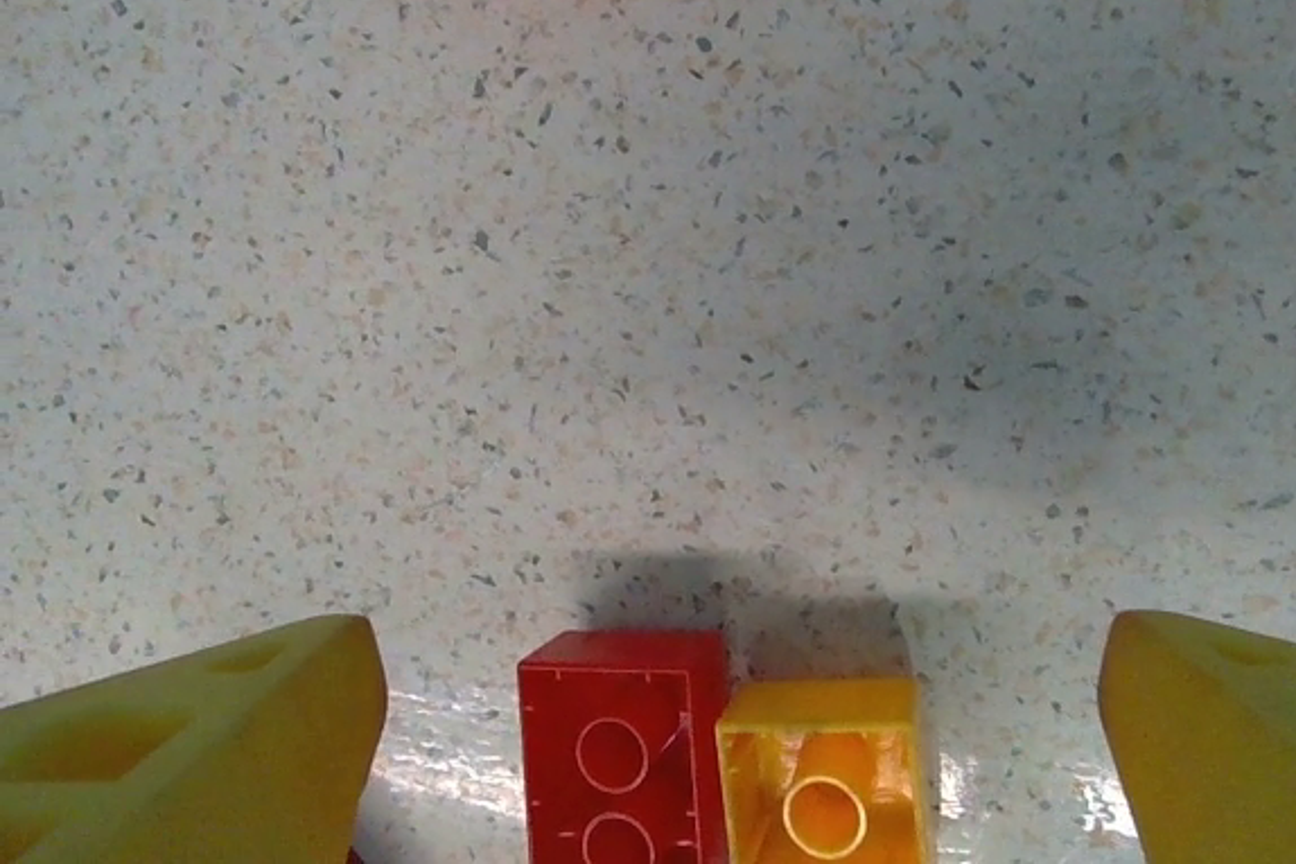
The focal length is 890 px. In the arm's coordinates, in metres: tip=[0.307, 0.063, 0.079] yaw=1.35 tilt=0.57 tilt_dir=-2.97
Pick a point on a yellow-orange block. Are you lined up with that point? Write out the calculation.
Yellow-orange block: pixel (820, 756)
Going straight down, the gripper lands at: (828, 545)
Gap right in the picture ≈ 0.001 m
Gap up in the picture ≈ -0.031 m
Picture right, in the arm's axes = (cos(yaw), sin(yaw)) = (cos(1.35), sin(1.35)) = (0.219, 0.976)
Picture up, in the arm's axes = (-sin(yaw), cos(yaw)) = (-0.976, 0.219)
Move = gap right × picture right + gap up × picture up = 0.001 × (0.219, 0.976) + (-0.031) × (-0.976, 0.219) = (0.030, -0.006) m
Target = tip + move = (0.307, 0.063) + (0.030, -0.006) = (0.337, 0.057) m
Length of the move = √(0.030² + (-0.006)²) = 0.031 m
Lined up (within 0.02 m)? 0.031 ≥ 0.02, so no
